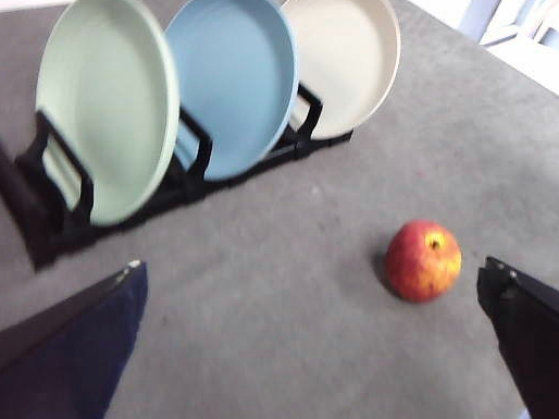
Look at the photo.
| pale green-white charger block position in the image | no pale green-white charger block in view |
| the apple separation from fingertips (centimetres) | 35.1 |
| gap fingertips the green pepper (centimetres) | not in frame |
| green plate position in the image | 110,101 |
